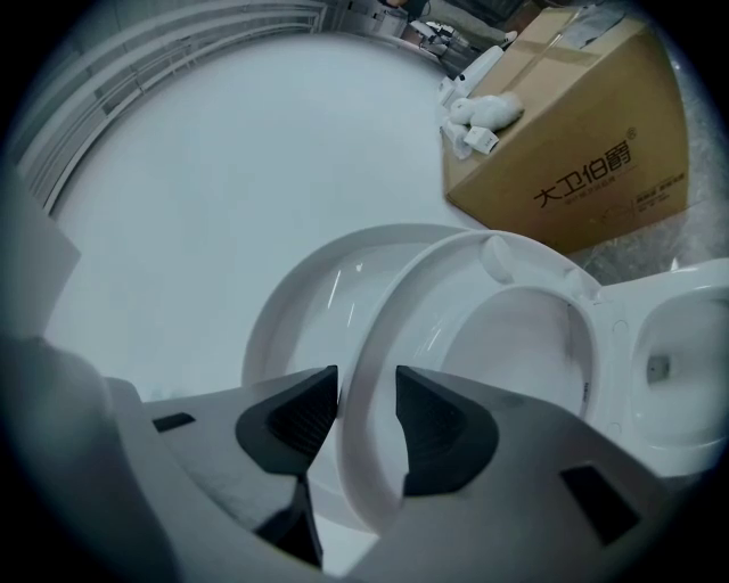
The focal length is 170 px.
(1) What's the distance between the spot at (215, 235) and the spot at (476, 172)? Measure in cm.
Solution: 73.4 centimeters
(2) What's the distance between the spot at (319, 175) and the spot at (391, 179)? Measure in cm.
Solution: 23.0 centimeters
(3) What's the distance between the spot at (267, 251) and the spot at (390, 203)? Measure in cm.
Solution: 36.7 centimeters
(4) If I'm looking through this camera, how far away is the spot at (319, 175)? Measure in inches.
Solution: 17.4 inches
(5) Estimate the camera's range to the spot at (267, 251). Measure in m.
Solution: 0.365 meters
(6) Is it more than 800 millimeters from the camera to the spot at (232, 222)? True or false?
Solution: False
